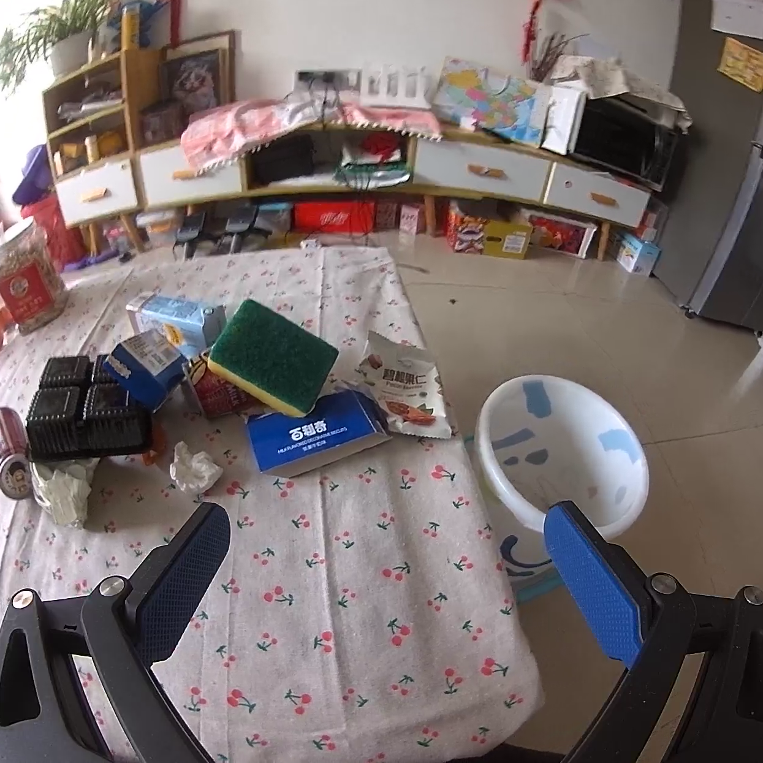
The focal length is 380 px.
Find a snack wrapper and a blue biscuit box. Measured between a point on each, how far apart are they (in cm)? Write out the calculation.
Snack wrapper: pixel (401, 379), depth ≈ 34.2 cm
Blue biscuit box: pixel (343, 424), depth ≈ 28.1 cm
Gap across the image ≈ 5.8 cm
Depth gap = 34.2 - 28.1 = 6.1 cm
Straight-line distance = sqrt(gap across the image^2 + depth gap^2) = sqrt(5.8^2 + 6.1^2) = 8.4 cm
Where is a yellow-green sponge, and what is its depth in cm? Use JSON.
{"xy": [275, 360], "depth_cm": 27.0}
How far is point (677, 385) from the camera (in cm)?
88.0
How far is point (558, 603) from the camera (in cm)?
49.8
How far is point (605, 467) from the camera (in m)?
0.375
